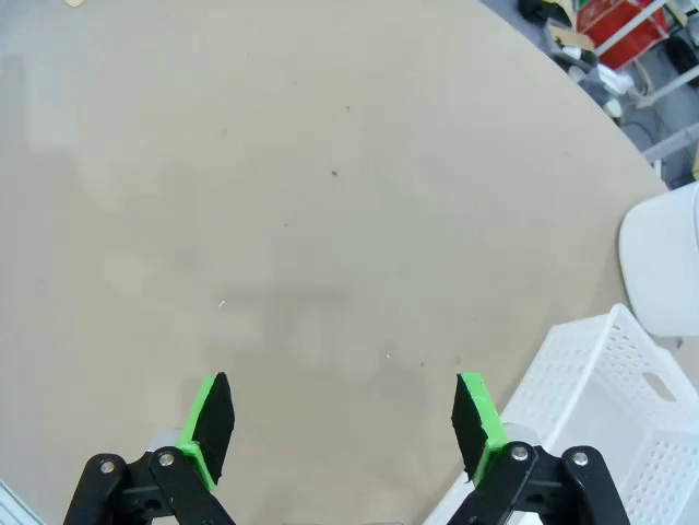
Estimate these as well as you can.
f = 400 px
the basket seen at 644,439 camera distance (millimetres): 287
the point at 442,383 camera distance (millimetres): 258
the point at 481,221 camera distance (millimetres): 280
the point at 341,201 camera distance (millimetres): 262
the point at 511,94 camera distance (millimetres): 305
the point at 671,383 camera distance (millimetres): 225
